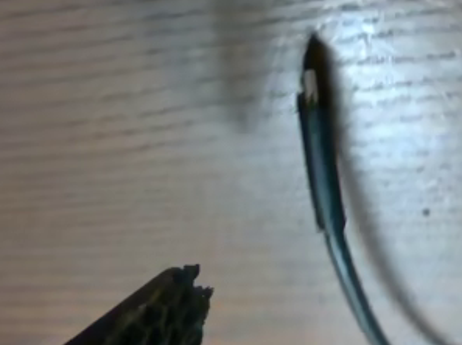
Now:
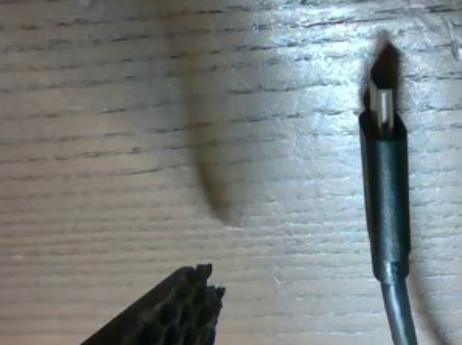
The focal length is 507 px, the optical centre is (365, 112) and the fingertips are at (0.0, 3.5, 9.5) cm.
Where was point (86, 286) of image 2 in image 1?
[97, 257]
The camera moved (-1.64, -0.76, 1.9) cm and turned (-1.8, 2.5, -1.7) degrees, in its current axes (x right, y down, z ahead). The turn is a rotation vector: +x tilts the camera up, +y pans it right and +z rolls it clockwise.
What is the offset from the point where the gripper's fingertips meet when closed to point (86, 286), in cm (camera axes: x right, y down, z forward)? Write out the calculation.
Match in image 1: (97, 257)
Lens distortion: small
Corrected for the turn = (97, 257) rotated by (1.8, -2.5, 1.7) degrees = (66, 235)
Disparity in y = 235 - 286 = -51 px
Pixels from centre = 235 - 112 = 123 px
Depth = (focal length * move down - pixels from centre * move ahead) / disparity = (507 * (-0.76) - 123 * 1.9) / (-51) = (-385.32 - 233.7) / (-51) = -619.02 / (-51) = 12.1 cm
Right of the camera = (x - centre x) * depth / focal length = (86 - 365) * 12.1 / 507 = -6.7 cm
Down from the camera = (y - centre y) * depth / focal length = (286 - 112) * 12.1 / 507 = 4.2 cm
Offset = (right, down, depth) - fingertips = (-6.7, 4.2, 12.1) - (0.0, 3.5, 9.5) = (-6.7, 0.7, 2.6) cm
Is that point where the fingertips would close? no
